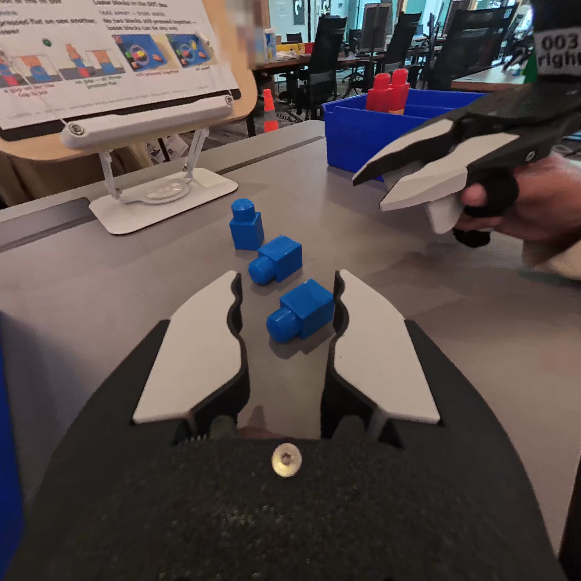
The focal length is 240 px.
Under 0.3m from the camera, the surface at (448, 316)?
Yep
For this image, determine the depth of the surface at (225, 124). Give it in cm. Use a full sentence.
Measured from the camera, the surface at (225, 124) is 394.7cm away.
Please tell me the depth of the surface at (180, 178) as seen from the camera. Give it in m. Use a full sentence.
The range from the camera to the surface at (180, 178) is 0.480m.
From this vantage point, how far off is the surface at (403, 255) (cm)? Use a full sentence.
From where the picture was taken, the surface at (403, 255) is about 28.9cm away.
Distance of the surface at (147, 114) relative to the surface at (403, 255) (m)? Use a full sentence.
The straight-line distance between the surface at (403, 255) and the surface at (147, 114) is 0.341m.
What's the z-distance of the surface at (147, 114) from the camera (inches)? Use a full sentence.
The surface at (147, 114) sits 11.1in from the camera.
